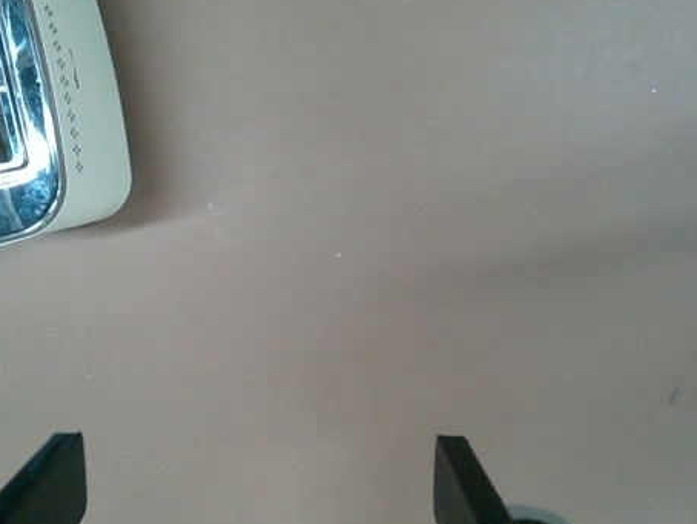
Is the spot at [49, 143] less than 1 m out from the lens? (yes/no)

yes

How much distance lies between the spot at [49, 143] and the spot at [640, 45], point to point?

around 0.539 m

Is the spot at [313, 191] farther from the camera than the spot at [69, 117], or is it the other way around?

the spot at [313, 191]

The spot at [333, 383] to the spot at [69, 117], how far?

around 0.362 m

